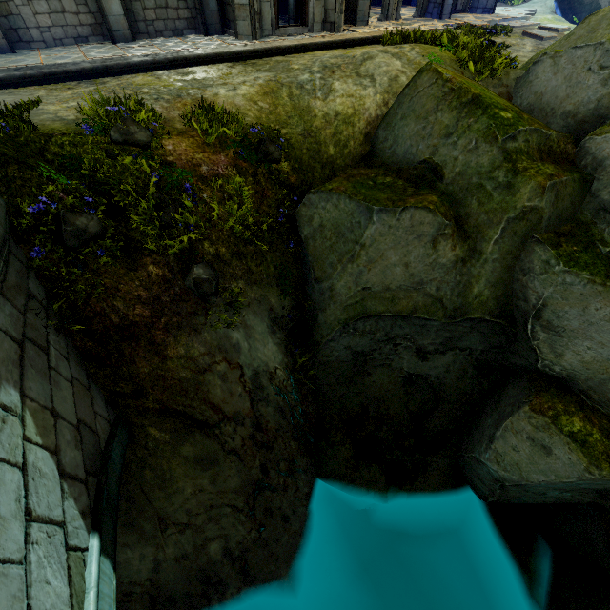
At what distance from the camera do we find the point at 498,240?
19.1 ft

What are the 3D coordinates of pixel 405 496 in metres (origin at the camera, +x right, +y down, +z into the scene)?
(2.86, 5.43, 8.66)

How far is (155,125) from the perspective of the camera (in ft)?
20.9

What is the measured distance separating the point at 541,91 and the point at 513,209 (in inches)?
157

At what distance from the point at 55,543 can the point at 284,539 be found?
6.60 m

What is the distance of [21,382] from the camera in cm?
293

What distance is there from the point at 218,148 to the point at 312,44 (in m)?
6.71

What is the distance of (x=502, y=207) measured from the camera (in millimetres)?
5750

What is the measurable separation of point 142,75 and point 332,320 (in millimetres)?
8303

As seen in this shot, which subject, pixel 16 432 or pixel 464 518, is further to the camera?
pixel 464 518

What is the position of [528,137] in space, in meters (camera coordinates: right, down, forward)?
(4.30, -3.22, 5.87)

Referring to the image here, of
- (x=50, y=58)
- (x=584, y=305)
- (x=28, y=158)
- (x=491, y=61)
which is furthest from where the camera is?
(x=50, y=58)

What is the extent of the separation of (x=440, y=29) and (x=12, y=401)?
18.2 meters

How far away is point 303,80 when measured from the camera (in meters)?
8.23

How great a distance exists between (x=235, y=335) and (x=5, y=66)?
9.58 meters

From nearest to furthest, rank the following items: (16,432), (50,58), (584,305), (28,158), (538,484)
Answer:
(16,432) → (28,158) → (584,305) → (538,484) → (50,58)

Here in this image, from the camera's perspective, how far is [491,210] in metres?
5.89

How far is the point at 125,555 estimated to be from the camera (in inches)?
231

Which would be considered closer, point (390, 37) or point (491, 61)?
point (491, 61)

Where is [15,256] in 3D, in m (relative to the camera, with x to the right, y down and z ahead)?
(-3.85, -0.64, 4.06)

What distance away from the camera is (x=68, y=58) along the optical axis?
28.7 feet

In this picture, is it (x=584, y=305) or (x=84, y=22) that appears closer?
(x=584, y=305)

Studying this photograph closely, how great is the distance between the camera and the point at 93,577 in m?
2.54
